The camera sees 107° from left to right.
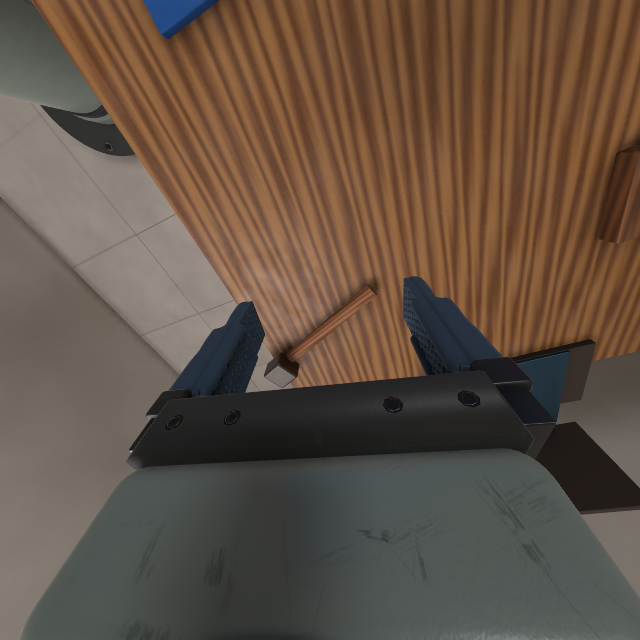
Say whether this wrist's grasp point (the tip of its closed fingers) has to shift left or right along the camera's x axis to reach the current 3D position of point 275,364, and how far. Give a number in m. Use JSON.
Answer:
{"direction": "left", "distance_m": 0.080}

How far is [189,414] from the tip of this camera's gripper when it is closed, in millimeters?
102

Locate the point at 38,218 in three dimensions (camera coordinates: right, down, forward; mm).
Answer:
(-1253, -452, 1038)

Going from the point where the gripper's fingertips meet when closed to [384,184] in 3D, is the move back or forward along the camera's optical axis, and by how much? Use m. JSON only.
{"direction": "forward", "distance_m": 0.127}

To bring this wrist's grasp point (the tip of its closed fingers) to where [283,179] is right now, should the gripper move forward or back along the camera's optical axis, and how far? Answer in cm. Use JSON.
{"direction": "forward", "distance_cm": 12.8}

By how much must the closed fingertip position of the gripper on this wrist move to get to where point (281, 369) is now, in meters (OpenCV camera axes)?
(-0.070, 0.090, 0.238)

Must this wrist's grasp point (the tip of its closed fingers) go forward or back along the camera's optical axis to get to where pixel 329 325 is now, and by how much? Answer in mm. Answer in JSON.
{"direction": "forward", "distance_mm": 216}

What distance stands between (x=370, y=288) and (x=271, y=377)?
22.3cm

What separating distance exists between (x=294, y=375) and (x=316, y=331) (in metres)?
0.087

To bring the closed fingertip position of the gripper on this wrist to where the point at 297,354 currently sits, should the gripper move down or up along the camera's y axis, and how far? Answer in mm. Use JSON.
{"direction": "down", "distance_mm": 67}

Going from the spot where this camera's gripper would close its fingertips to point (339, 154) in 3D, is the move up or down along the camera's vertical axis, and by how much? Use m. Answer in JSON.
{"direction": "up", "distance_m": 0.181}

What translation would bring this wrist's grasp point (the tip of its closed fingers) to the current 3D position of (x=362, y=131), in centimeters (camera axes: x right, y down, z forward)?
(4.1, -19.8, 10.1)

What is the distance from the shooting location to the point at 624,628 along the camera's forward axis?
0.027 meters

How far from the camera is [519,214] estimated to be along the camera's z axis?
0.957ft

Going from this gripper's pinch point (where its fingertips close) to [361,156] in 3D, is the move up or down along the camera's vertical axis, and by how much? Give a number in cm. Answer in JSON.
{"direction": "up", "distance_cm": 17.9}

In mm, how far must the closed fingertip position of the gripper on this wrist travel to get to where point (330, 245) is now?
194

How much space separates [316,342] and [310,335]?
1.5 centimetres

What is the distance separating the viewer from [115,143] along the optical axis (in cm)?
84.0

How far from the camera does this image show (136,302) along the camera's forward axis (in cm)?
125.6

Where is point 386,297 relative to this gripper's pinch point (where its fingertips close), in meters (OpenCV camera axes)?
(0.098, -0.027, 0.208)
